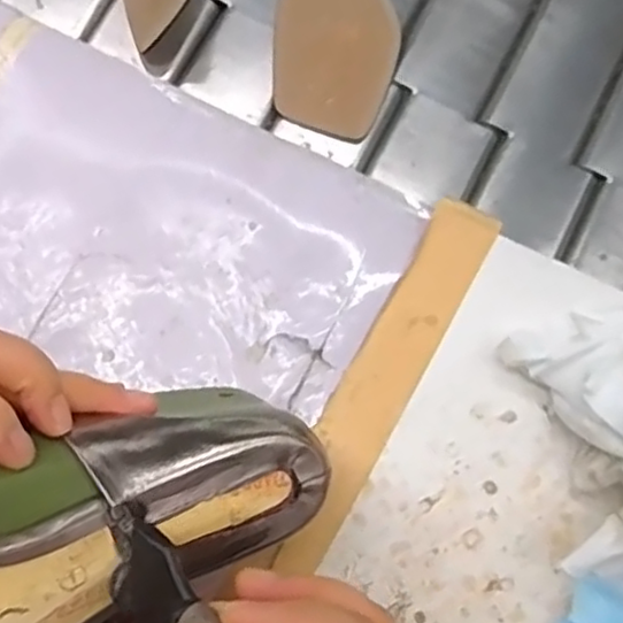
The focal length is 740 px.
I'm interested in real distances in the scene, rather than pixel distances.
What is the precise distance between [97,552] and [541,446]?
216mm

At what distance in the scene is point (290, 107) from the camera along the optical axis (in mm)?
451

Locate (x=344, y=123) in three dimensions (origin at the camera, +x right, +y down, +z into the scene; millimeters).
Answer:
(19, -113, 453)

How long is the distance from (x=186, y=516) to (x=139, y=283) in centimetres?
14.5

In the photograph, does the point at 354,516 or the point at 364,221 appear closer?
the point at 354,516

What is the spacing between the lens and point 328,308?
0.371 m

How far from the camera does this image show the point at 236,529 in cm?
28.4

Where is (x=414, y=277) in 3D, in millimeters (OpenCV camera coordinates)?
(51, -17, 375)

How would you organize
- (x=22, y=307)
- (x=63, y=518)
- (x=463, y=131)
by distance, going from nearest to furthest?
(x=63, y=518) < (x=22, y=307) < (x=463, y=131)

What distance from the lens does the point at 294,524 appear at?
0.969ft

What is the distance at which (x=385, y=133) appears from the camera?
0.455 metres

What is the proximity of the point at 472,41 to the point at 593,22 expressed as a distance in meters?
0.092

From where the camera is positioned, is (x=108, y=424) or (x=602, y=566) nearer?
(x=108, y=424)

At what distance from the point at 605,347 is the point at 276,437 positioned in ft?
0.537

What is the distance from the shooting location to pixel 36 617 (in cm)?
23.7

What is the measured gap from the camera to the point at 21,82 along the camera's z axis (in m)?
0.400

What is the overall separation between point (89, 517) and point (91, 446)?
3.1cm

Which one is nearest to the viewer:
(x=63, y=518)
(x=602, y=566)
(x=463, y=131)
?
(x=63, y=518)

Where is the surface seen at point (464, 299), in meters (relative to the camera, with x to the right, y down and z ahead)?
(0.076, -0.006, 0.375)

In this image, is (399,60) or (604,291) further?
(399,60)

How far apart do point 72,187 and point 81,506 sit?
7.54 inches

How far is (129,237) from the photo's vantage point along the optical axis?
1.247 ft

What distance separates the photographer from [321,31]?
0.460 m
